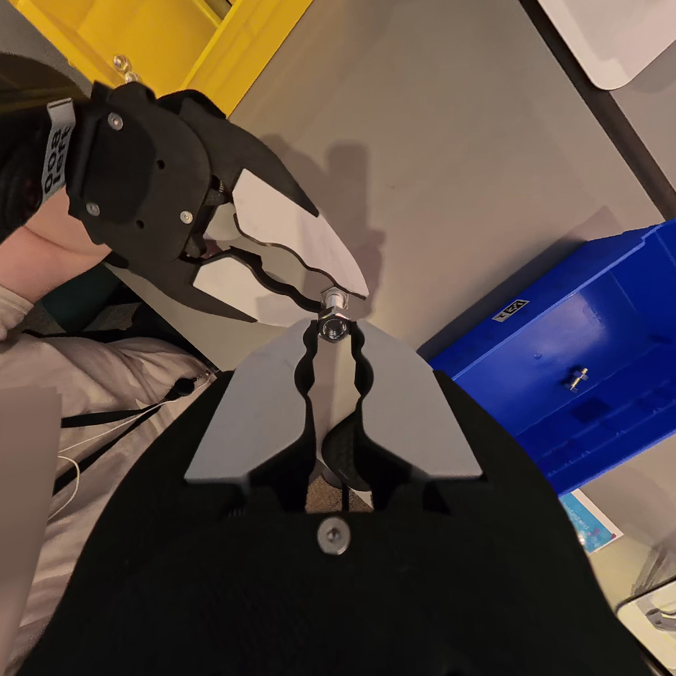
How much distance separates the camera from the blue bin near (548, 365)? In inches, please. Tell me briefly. Estimated at 16.2 in.
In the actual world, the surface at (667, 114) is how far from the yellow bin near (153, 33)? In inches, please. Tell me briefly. approx 23.7 in
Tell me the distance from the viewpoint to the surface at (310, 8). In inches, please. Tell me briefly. Close to 12.6 in.
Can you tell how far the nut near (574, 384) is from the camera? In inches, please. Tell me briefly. I'd estimate 15.9 in.
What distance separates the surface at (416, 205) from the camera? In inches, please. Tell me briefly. 14.4 in or so.
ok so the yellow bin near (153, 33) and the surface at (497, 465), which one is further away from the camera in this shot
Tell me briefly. the yellow bin near (153, 33)
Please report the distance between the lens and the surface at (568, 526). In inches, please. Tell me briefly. The surface at (568, 526) sits about 2.2 in away.
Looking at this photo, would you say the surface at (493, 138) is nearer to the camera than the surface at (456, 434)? nope
